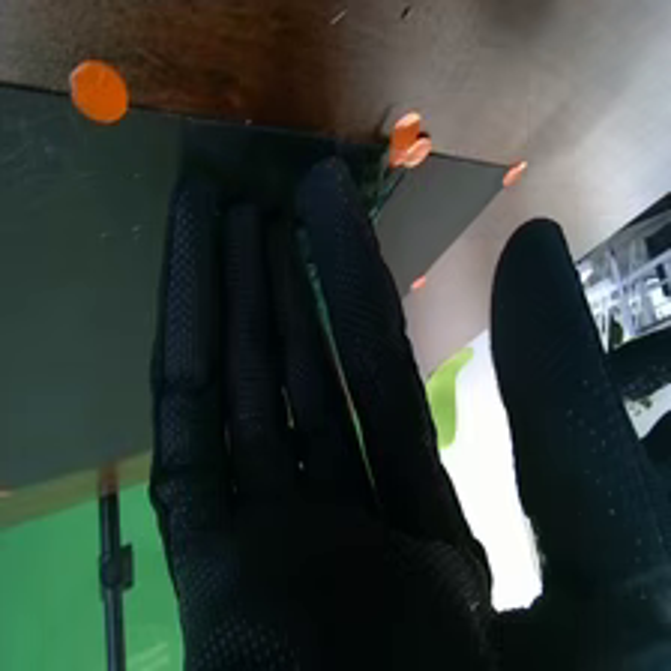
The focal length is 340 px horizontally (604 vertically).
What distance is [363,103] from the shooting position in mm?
125

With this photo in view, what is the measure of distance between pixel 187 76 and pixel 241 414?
2.21 inches

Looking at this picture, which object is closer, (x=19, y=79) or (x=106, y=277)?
(x=19, y=79)

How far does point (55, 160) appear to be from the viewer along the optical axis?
0.098 m

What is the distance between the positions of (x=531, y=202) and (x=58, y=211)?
0.262 metres

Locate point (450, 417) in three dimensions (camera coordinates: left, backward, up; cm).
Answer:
(-99.4, -300.1, -42.3)

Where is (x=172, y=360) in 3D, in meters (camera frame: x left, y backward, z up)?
(0.045, -0.091, -0.004)

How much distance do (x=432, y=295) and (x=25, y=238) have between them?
26.8 centimetres

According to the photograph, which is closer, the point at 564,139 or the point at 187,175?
the point at 187,175

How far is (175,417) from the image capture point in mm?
90

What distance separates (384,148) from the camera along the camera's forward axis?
0.480 ft

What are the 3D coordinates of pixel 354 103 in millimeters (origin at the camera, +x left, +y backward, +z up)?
(-6, -124, 47)

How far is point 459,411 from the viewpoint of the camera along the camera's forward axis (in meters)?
3.041

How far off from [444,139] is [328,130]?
60 millimetres

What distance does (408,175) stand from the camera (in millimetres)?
164

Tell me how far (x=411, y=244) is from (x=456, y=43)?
101 mm

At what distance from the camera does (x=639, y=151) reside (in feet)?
0.780

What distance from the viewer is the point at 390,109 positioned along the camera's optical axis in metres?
0.131

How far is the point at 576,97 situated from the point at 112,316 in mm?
235

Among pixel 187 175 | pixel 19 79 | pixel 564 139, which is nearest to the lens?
pixel 19 79

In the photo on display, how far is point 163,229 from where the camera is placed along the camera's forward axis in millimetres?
132

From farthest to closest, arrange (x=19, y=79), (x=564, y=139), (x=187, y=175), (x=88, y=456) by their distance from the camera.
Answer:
1. (x=88, y=456)
2. (x=564, y=139)
3. (x=187, y=175)
4. (x=19, y=79)

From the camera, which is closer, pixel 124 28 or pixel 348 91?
pixel 124 28
